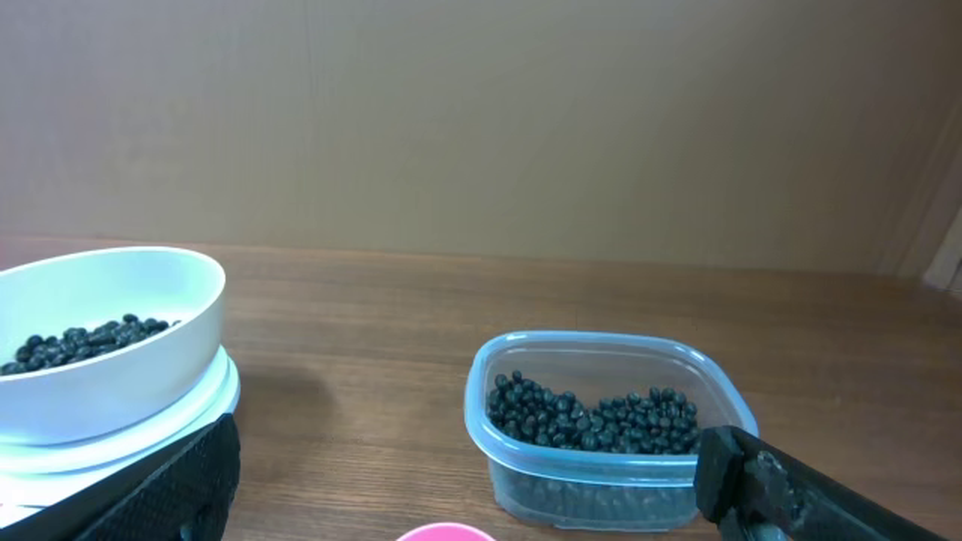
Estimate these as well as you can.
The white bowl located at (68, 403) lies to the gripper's left.
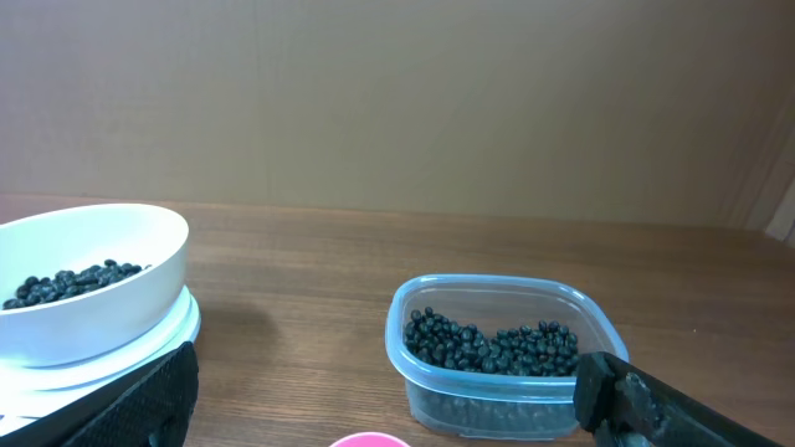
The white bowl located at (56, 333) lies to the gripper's left.
